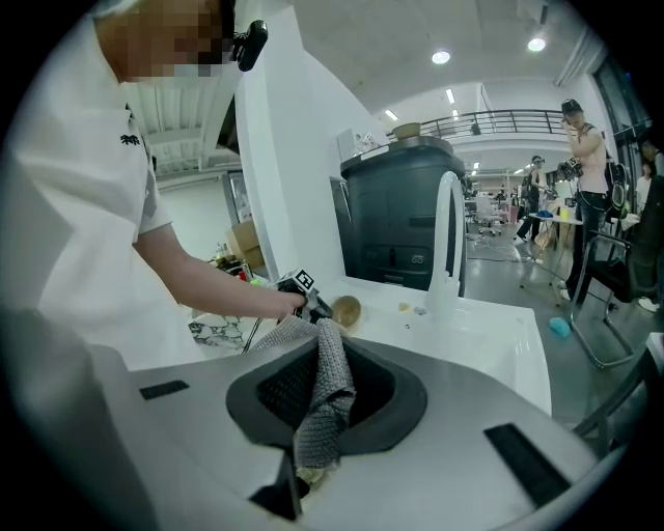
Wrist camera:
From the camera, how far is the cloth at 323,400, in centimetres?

Around 6.7 cm.

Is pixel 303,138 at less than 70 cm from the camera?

Yes

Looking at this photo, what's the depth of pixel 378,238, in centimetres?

About 72.4 cm.

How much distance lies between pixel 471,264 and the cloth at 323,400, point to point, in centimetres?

251.4 cm

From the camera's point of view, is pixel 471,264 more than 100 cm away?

Yes

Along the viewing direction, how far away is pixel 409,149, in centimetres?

Its depth is about 46.7 cm.

